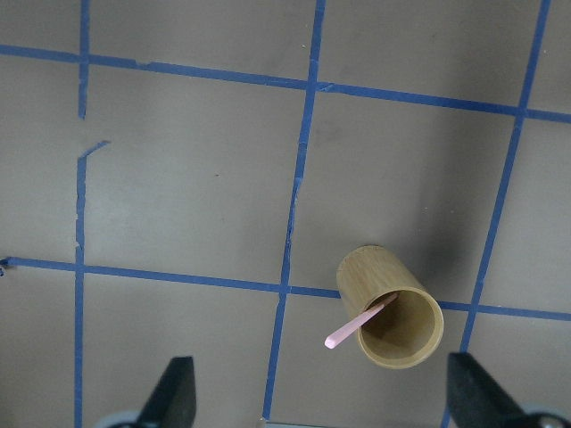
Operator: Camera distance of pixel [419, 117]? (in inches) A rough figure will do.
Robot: It's about 18 in away.
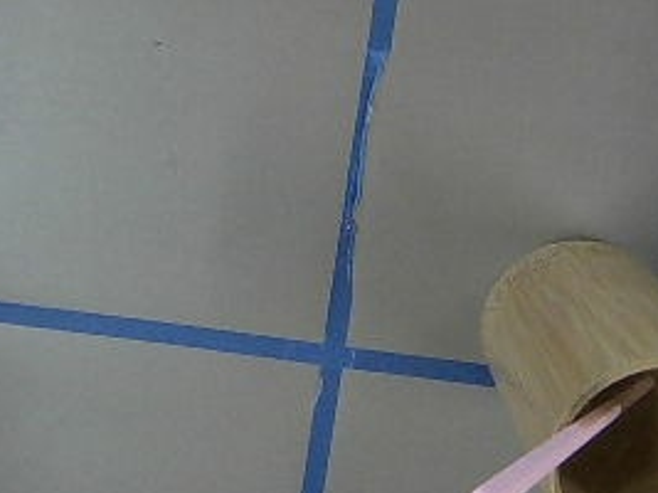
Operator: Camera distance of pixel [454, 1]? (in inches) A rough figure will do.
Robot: It's about 19 in away.
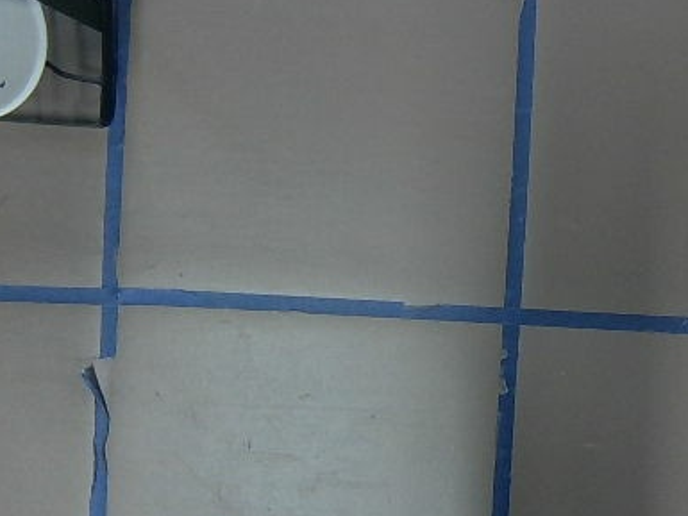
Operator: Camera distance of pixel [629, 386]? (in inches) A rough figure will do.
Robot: It's about 19 in away.
